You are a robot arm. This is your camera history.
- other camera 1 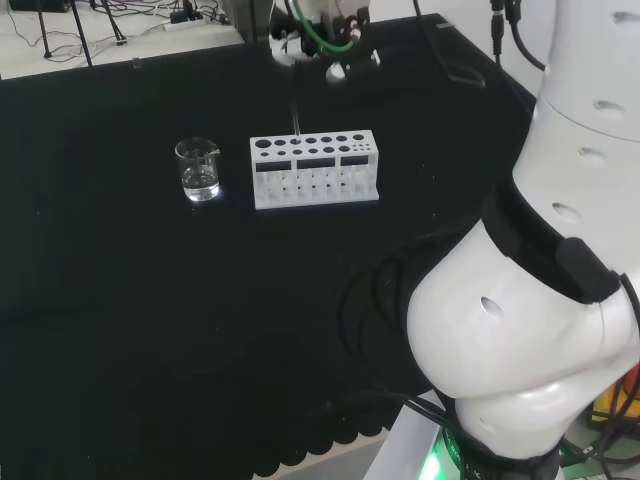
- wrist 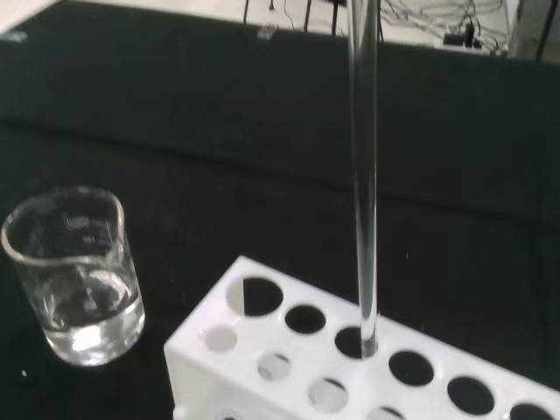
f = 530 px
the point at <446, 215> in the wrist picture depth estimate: 0.473 meters.
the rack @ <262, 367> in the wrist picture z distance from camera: 0.259 meters.
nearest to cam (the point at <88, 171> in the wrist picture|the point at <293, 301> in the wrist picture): The point at <293, 301> in the wrist picture.
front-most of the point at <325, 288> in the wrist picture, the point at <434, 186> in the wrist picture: The point at <325, 288> in the wrist picture.
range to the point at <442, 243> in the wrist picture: 0.446 meters.
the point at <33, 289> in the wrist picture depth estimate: 0.315 meters.
